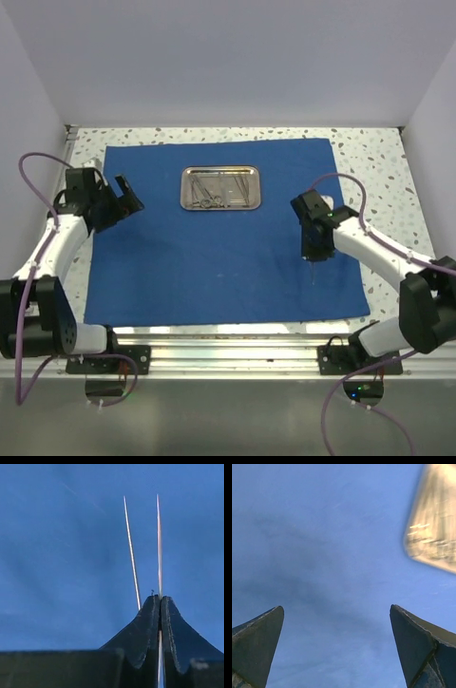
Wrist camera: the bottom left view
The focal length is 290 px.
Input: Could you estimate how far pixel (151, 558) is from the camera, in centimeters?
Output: Looking through the camera, pixel (151, 558) is about 19.1 centimeters away.
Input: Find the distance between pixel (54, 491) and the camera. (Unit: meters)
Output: Pixel (54, 491) lies at roughly 0.172 meters from the camera.
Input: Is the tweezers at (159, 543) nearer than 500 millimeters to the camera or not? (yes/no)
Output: Yes
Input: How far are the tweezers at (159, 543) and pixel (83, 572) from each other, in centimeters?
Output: The actual distance between the tweezers at (159, 543) and pixel (83, 572) is close to 5.4 centimeters.
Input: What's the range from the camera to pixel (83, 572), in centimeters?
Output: From the viewpoint of this photo, pixel (83, 572) is 19.8 centimeters away.
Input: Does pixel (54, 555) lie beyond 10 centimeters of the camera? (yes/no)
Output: Yes
